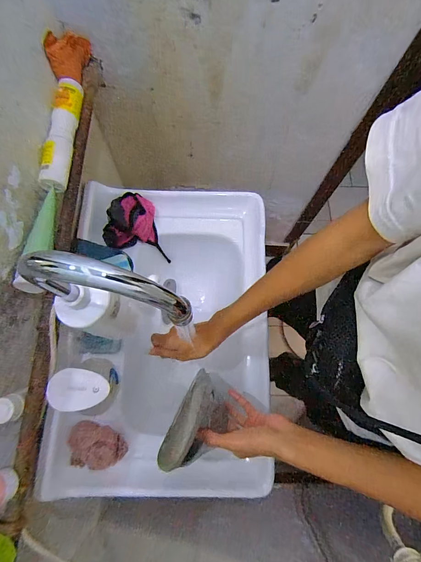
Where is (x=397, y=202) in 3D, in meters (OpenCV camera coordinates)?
(0.168, -0.070, 0.261)

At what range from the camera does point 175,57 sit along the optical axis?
0.558m

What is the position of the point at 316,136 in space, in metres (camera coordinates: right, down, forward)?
(0.283, -0.386, 0.779)

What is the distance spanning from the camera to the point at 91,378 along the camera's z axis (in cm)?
42.1

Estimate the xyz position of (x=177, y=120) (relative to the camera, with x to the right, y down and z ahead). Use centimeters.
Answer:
(-8.2, -39.5, 72.0)

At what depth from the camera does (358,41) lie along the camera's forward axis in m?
0.541

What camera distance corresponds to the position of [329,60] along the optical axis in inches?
22.75

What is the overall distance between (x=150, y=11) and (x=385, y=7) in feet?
1.300

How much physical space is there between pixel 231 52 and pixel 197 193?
269 mm

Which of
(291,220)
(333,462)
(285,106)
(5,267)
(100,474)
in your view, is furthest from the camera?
(291,220)

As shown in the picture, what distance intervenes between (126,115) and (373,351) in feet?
2.337

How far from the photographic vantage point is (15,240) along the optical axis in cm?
42.1

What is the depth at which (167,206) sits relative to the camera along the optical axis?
2.240 ft

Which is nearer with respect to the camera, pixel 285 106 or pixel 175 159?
pixel 285 106

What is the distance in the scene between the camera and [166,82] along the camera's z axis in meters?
0.617

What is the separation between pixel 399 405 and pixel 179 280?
560 millimetres

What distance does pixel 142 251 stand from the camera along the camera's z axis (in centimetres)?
71.0

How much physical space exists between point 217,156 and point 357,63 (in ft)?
1.255

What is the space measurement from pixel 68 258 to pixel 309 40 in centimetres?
60.9

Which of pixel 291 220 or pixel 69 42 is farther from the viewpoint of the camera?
pixel 291 220

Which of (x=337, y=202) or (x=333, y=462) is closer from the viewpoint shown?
(x=333, y=462)

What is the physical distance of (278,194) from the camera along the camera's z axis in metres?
1.007

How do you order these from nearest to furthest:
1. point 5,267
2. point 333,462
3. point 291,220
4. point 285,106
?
point 333,462
point 5,267
point 285,106
point 291,220
